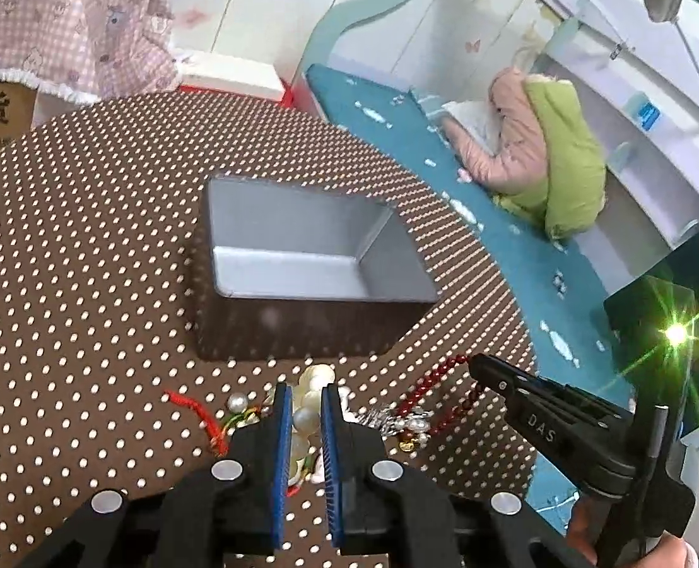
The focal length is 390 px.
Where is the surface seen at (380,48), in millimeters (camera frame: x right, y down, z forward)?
(164, -1037, 1483)

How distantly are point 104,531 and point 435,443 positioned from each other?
245 millimetres

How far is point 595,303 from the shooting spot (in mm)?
1281

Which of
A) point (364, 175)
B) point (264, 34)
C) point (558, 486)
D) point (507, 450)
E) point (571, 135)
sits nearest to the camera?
point (507, 450)

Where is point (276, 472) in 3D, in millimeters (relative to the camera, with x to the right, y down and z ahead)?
(-15, 39, 73)

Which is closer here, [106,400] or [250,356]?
[106,400]

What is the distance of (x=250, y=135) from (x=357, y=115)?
0.99m

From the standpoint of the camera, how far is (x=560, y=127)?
1197 mm

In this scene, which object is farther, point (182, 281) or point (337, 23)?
point (337, 23)

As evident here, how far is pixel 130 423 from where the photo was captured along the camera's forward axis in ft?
0.57

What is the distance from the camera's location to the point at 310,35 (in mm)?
1367

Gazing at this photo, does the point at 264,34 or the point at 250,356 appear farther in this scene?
the point at 264,34

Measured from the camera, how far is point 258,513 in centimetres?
6.2

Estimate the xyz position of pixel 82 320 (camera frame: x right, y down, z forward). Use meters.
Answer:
(-0.160, 0.021, 0.193)

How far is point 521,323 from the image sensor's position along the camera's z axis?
404mm

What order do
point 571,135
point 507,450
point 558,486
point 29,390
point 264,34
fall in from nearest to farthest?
point 29,390 < point 507,450 < point 558,486 < point 571,135 < point 264,34

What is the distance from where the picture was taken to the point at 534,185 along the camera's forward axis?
1253mm

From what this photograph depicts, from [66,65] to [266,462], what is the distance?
0.89 metres

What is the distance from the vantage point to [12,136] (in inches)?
25.60

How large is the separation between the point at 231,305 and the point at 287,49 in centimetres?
157.4

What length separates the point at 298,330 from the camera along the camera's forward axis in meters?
0.22

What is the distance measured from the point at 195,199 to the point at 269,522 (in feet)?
0.95

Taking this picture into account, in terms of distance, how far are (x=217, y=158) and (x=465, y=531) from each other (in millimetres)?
364
